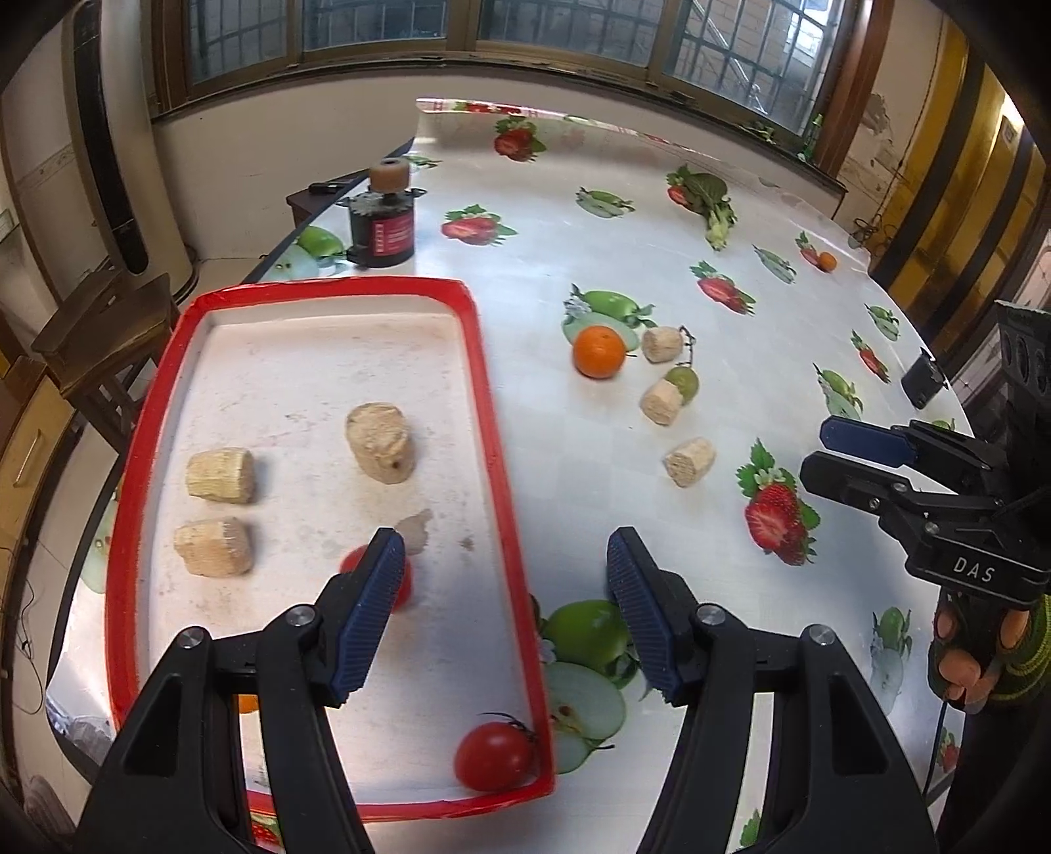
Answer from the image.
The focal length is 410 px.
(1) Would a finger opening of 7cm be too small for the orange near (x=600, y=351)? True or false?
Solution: false
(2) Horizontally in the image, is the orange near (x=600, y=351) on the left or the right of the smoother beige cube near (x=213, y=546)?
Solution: right
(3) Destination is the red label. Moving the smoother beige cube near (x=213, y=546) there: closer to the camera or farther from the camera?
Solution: farther
